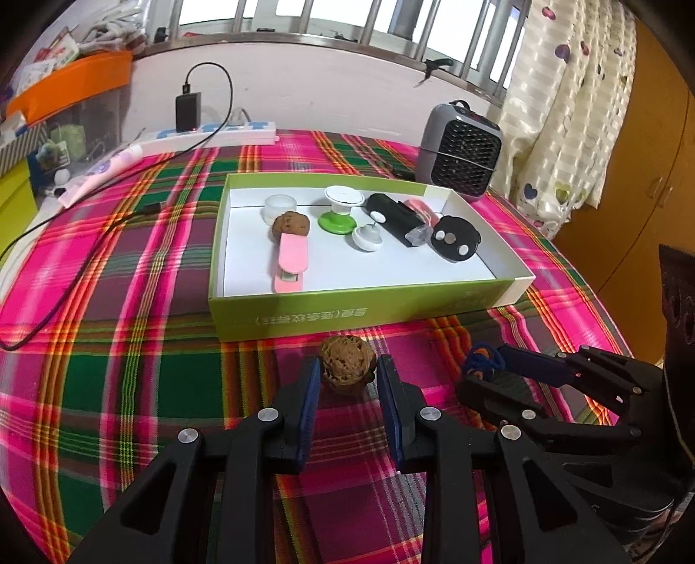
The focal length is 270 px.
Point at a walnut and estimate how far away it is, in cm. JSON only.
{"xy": [348, 359], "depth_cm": 11.7}
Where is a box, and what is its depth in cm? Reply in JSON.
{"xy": [368, 292], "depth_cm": 13.2}
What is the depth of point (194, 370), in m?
0.120
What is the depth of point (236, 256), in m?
0.179
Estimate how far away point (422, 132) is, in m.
0.570
